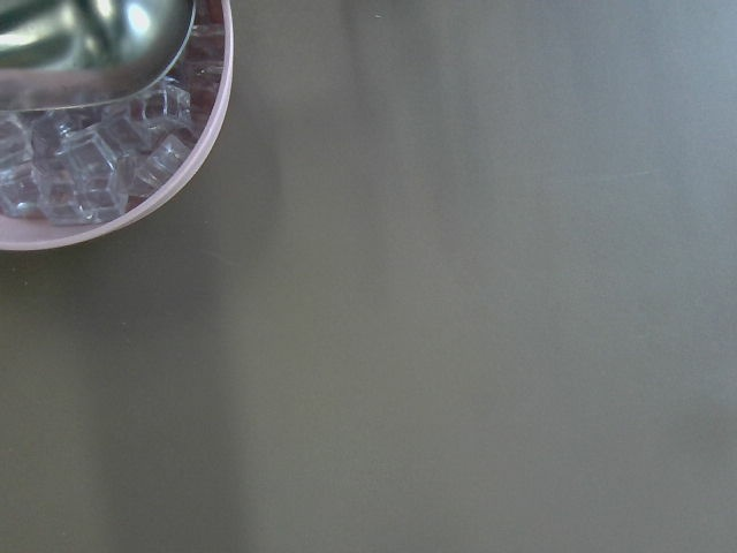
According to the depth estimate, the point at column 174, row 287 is 35.0 cm from the camera.
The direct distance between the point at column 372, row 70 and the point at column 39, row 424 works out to 32.0 cm.
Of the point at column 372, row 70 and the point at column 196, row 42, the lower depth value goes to the point at column 196, row 42.
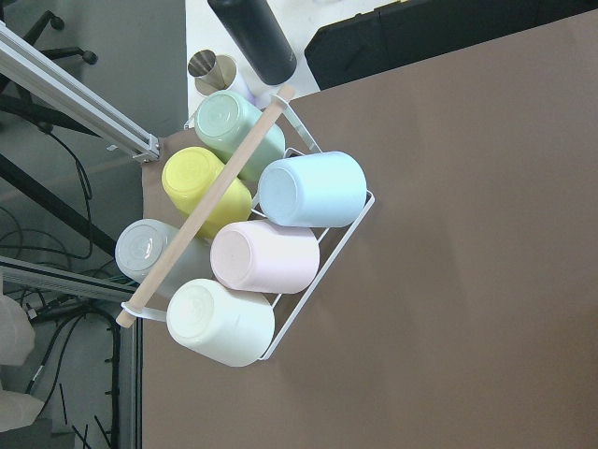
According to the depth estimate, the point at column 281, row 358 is 48.7 cm from the camera.
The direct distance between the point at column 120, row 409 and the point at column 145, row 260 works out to 116.7 cm.
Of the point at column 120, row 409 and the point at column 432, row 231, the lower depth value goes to the point at column 432, row 231.
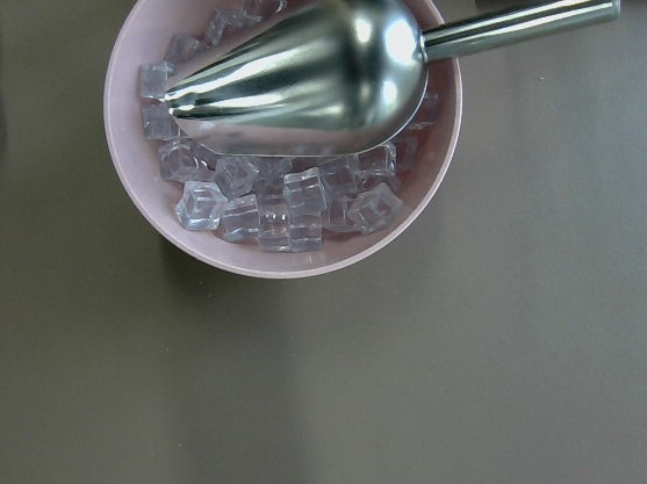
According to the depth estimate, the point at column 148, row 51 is 32.5 cm from the camera.
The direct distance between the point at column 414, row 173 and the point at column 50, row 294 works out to 27.7 cm.
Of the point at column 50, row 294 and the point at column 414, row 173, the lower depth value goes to the point at column 414, row 173.
